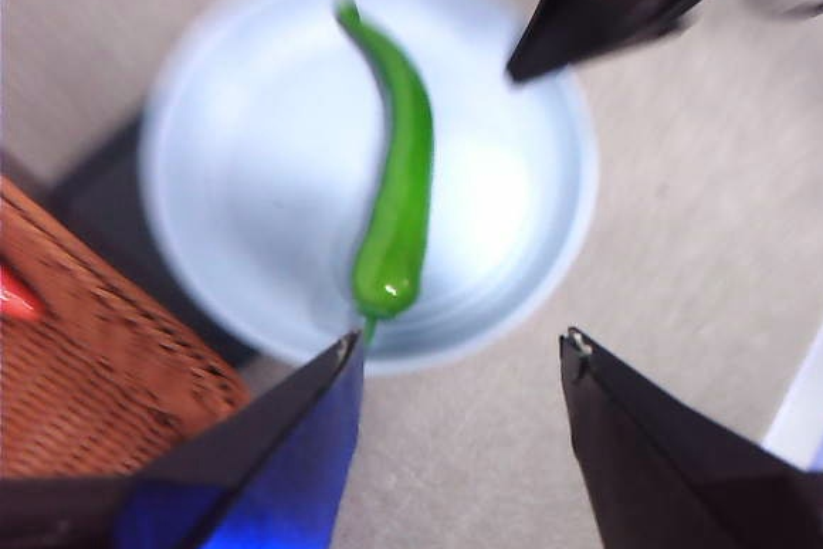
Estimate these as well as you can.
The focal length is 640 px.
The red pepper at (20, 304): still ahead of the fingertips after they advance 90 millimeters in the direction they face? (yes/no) yes
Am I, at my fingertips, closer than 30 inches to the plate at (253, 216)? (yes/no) yes
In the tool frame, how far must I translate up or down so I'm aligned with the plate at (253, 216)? 59 millimeters down
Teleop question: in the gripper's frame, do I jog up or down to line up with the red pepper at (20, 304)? down
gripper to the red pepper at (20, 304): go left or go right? left
